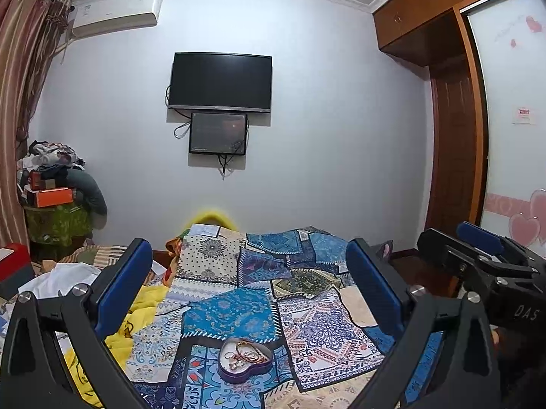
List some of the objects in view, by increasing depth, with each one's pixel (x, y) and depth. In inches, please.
- heart-shaped jewelry box: [239, 359], 12.6 in
- yellow cloth: [142, 312], 19.7 in
- black flat-screen TV: [198, 81], 60.5 in
- small black monitor: [219, 133], 62.3 in

